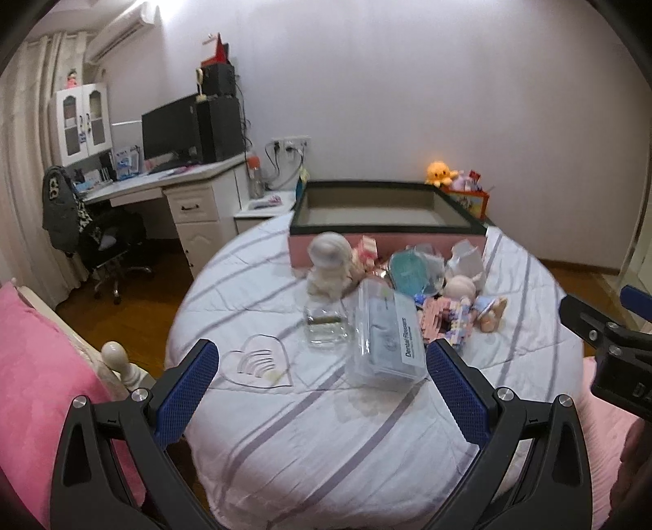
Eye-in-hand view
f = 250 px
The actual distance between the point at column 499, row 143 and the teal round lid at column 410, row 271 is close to 62.3 in.
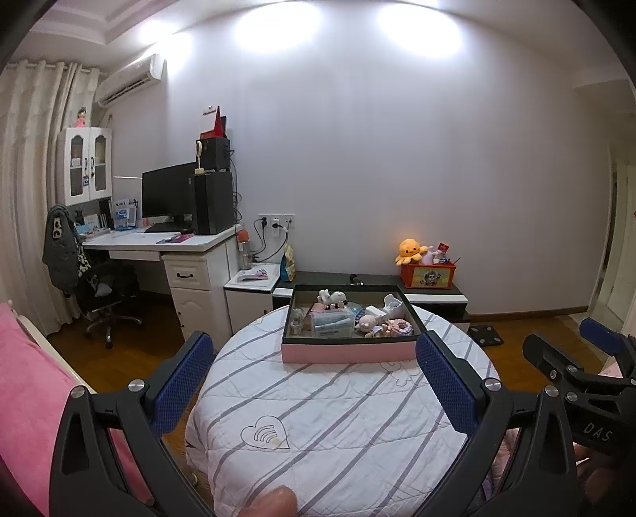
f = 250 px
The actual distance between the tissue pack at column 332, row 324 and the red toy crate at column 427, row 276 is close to 45.1 in.
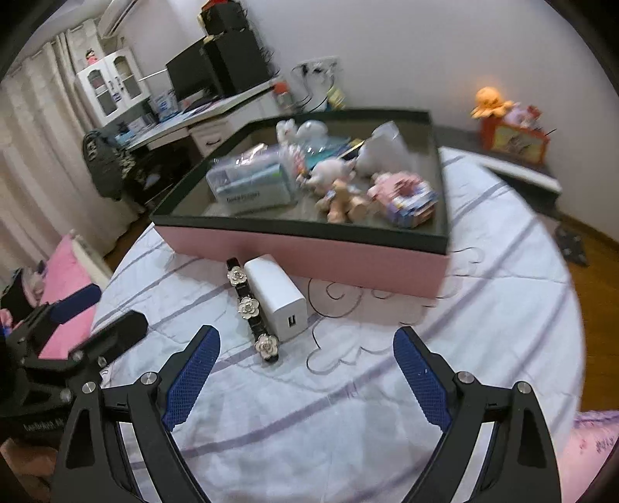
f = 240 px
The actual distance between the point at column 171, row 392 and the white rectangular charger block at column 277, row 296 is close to 3.5 in.
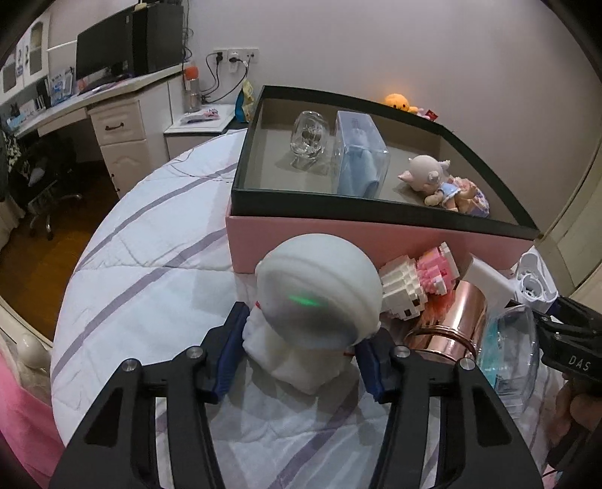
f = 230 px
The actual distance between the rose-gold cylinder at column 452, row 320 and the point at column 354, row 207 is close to 3.0 in.
